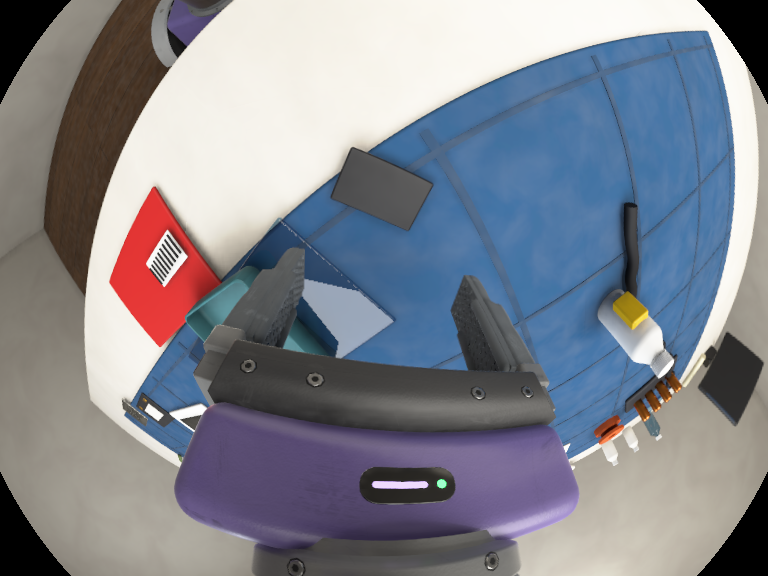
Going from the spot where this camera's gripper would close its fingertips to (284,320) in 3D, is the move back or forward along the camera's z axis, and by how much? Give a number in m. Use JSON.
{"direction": "back", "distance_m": 0.036}

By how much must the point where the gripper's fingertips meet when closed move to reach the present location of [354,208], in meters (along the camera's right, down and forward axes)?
(-0.023, -0.060, 0.045)

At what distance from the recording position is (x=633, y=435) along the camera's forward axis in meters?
0.594

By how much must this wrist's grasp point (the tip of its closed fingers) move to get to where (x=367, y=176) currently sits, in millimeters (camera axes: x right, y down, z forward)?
(-12, -80, 28)

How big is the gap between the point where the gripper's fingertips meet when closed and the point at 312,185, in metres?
0.108

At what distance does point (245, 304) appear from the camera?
0.090 metres

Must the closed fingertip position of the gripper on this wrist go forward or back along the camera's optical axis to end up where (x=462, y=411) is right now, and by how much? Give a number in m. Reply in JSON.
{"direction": "back", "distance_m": 0.096}

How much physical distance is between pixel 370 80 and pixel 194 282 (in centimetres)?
26.1

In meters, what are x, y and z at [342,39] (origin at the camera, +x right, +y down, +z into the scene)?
(-0.032, -0.192, 0.130)

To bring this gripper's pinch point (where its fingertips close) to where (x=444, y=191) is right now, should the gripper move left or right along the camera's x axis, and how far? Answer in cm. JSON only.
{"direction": "right", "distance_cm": 5.0}

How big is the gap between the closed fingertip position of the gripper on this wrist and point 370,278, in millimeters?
83

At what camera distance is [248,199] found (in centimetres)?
19.8

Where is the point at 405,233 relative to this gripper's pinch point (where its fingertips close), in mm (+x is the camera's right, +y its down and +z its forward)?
(19, -42, 59)

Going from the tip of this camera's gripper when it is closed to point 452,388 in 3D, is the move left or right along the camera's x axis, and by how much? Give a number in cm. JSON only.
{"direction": "right", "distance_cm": 1.9}

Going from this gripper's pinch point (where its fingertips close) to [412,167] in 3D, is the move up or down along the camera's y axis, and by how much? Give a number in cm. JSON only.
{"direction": "up", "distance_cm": 8.9}

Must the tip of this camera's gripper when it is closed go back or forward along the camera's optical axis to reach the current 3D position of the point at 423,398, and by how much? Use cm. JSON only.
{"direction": "back", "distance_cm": 9.4}

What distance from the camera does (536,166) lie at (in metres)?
0.177

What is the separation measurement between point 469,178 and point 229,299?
25.7 centimetres

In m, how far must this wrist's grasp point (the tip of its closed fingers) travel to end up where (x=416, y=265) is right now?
0.082

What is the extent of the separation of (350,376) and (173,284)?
294 mm
